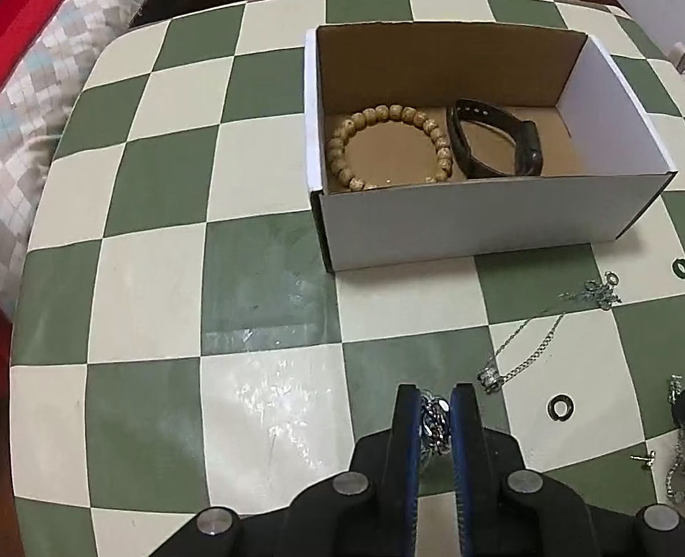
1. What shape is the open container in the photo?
The open container is a rectangular box.
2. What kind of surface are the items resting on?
A green and cream checkered tabletop
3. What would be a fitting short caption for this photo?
Gripper sorting jewelry into a box
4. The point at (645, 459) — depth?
17.8 cm
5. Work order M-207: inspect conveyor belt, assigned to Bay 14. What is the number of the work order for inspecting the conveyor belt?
The work order number is M-207.
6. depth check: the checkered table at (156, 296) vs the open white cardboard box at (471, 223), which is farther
The checkered table
